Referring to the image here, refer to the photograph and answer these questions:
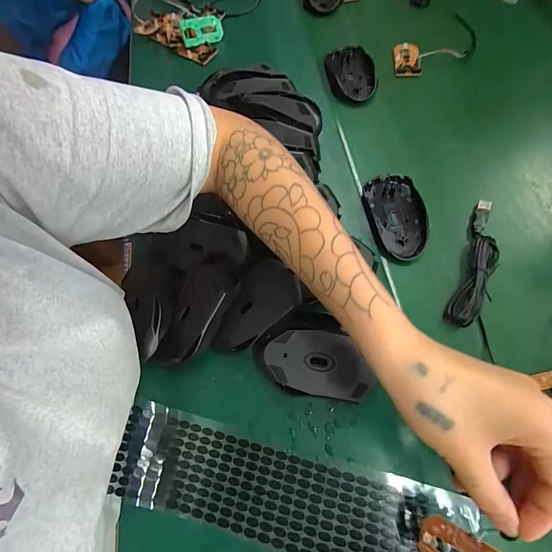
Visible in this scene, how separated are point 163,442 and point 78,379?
153mm

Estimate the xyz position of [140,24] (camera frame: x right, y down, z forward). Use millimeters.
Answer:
(-236, -438, 575)

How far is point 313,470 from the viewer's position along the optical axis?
0.299 metres

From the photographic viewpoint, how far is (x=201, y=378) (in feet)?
1.108

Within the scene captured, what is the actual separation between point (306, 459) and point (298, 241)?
20.3 cm

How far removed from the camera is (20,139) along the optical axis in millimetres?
162

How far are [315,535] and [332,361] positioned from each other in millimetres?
144

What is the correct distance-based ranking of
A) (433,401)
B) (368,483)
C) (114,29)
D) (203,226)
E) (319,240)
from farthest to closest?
(114,29), (203,226), (368,483), (319,240), (433,401)

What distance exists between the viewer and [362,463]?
297 millimetres

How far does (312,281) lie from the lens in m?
0.241

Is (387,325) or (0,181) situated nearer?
(0,181)

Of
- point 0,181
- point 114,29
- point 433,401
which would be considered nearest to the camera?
point 0,181

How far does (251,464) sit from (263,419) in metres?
0.040

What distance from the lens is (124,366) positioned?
249mm

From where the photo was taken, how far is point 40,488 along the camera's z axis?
6.81 inches

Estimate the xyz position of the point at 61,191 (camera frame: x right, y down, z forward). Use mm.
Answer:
(-123, -48, 190)

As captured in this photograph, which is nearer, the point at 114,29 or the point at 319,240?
the point at 319,240

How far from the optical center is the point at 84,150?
0.187 m

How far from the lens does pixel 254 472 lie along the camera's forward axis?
0.990 ft

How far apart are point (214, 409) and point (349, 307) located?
0.191 m

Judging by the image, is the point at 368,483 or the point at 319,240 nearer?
the point at 319,240

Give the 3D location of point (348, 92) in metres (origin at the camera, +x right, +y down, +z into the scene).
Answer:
(0.105, -0.267, 0.480)

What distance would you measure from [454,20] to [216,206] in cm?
49.6
